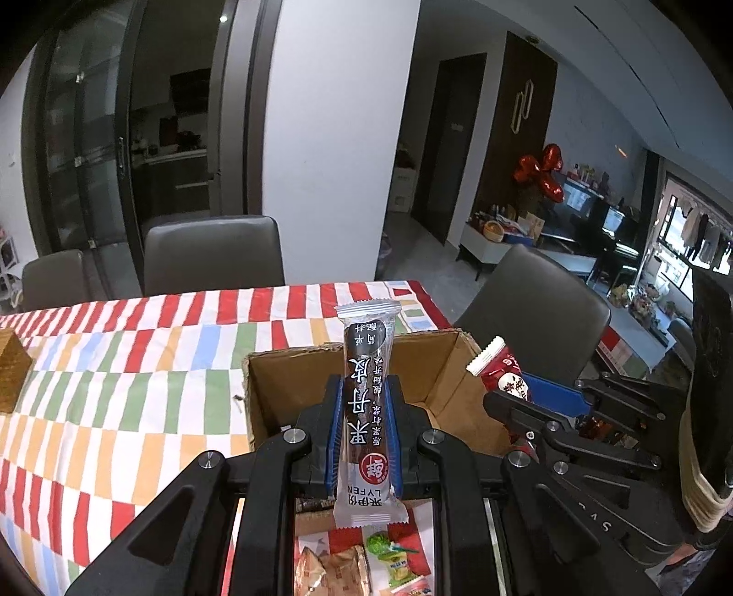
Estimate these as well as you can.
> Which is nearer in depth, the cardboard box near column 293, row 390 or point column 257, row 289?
The cardboard box near column 293, row 390
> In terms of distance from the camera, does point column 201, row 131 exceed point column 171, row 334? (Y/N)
Y
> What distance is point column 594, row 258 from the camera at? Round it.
257 centimetres
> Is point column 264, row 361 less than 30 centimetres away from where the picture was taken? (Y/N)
Y
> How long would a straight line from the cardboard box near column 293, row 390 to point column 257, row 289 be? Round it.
35 centimetres
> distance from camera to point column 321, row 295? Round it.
59 centimetres
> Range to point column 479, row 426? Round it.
28 centimetres
